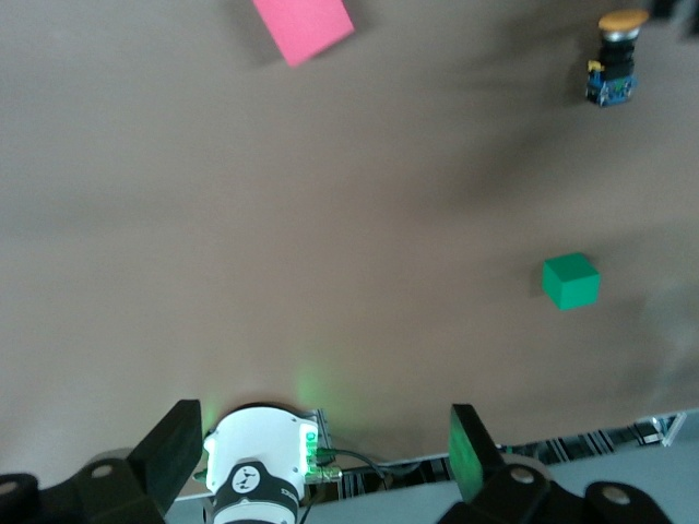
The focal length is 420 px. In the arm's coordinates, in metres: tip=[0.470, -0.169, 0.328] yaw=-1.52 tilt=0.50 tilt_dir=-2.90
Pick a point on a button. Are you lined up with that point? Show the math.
Button: at (613, 63)
Where the gripper would land: (308, 153)
Gap right in the image: about 0.296 m
Gap up in the image: about 0.082 m
Image right, in the arm's axes = (cos(yaw), sin(yaw)) = (cos(-1.52), sin(-1.52)) = (0.051, -0.999)
Image up, in the arm's axes = (-sin(yaw), cos(yaw)) = (0.999, 0.051)
Move = gap right * image right + gap up * image up = 0.296 * (0.051, -0.999) + 0.082 * (0.999, 0.051) = (0.097, -0.292) m
Goal = tip + move = (0.470, -0.169) + (0.097, -0.292) = (0.567, -0.461) m
Distance to move = sqrt(0.097^2 + (-0.292)^2) = 0.308 m
Lined up (within 0.02 m)? 0.308 >= 0.02, so no
